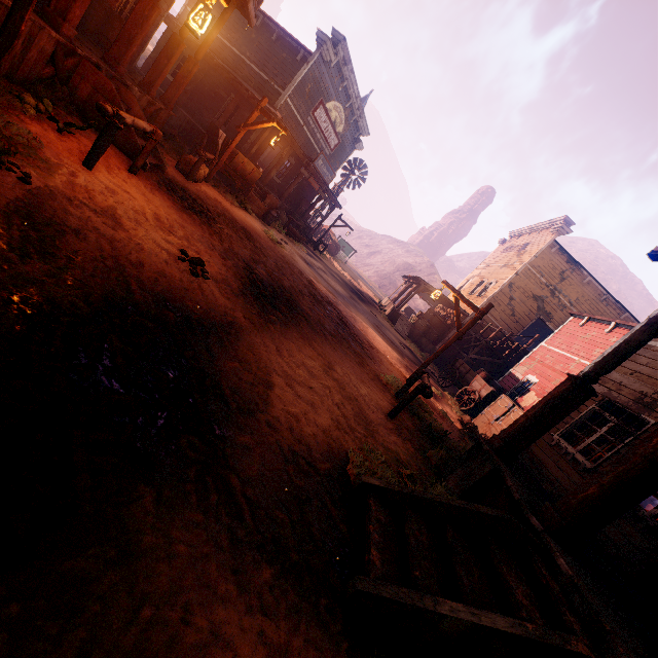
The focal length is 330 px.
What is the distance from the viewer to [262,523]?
2.21 m

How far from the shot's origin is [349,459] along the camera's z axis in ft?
12.4

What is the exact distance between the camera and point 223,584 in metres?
1.72

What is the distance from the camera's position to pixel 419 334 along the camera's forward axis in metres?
23.5

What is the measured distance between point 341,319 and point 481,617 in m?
8.58

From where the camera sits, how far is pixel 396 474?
172 inches

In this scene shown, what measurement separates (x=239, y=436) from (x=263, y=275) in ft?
17.2

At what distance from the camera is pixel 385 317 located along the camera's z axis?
75.2 ft

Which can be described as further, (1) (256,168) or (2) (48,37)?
(1) (256,168)

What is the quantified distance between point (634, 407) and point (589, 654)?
6981mm

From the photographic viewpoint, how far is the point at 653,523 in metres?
5.20

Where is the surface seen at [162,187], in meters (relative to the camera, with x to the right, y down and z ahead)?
(-3.48, -2.96, 6.89)

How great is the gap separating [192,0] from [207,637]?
2571 centimetres

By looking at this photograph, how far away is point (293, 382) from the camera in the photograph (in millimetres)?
4184

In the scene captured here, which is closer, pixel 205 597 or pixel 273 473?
pixel 205 597

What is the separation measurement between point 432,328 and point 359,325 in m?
13.2

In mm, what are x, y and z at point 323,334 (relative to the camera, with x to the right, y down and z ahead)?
(-125, 125, 7277)

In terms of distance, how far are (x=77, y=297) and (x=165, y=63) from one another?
9649 mm

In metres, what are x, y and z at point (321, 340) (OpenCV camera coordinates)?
(-0.16, 0.24, 6.72)

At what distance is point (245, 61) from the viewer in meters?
17.0

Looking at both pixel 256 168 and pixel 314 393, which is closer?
pixel 314 393

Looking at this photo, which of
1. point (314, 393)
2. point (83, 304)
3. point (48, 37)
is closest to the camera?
point (83, 304)

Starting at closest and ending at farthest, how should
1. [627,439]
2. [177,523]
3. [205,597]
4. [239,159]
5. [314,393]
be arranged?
[205,597] < [177,523] < [314,393] < [627,439] < [239,159]
